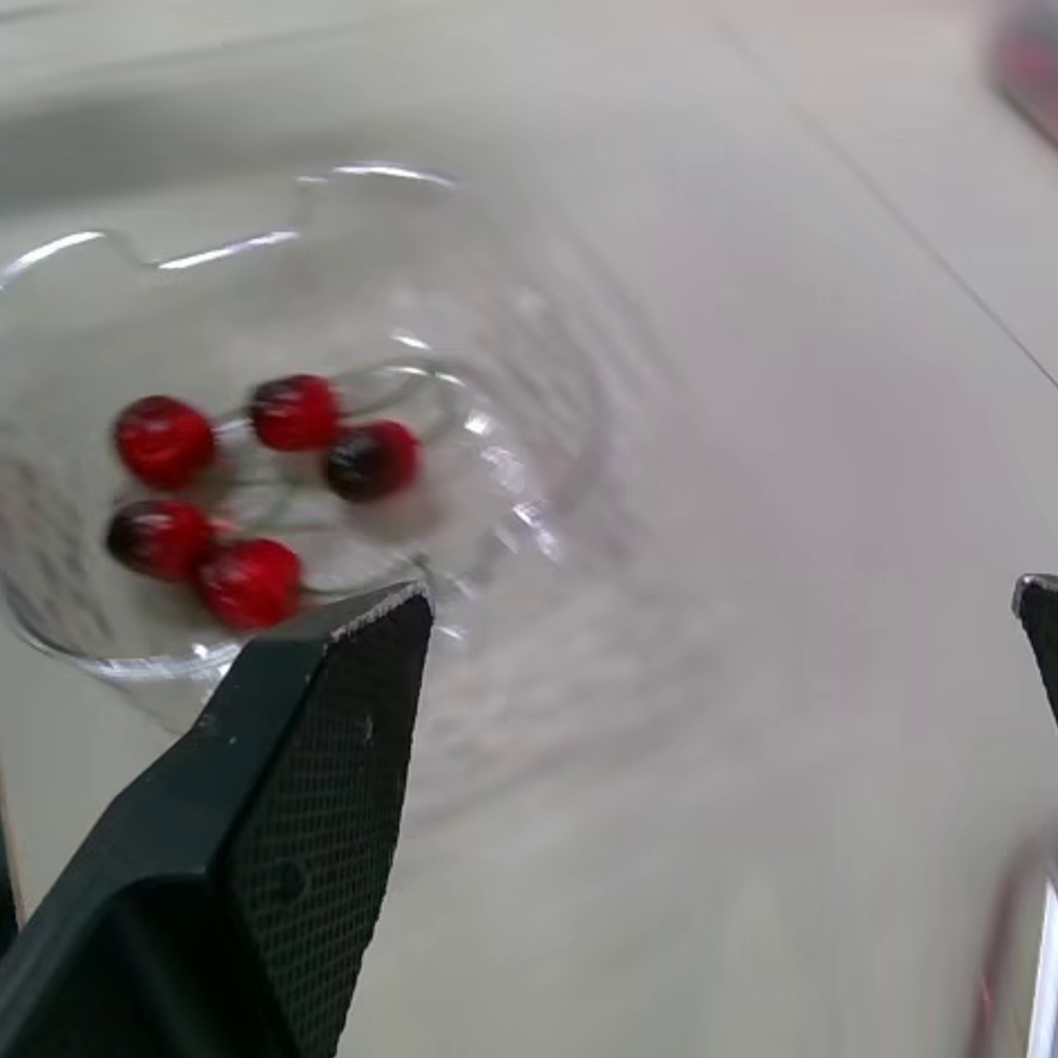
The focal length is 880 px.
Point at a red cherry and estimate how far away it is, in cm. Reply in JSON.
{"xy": [166, 445], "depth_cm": 28.0}
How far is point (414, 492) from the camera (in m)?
0.297
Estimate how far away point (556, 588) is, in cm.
28.2
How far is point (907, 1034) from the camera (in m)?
0.219
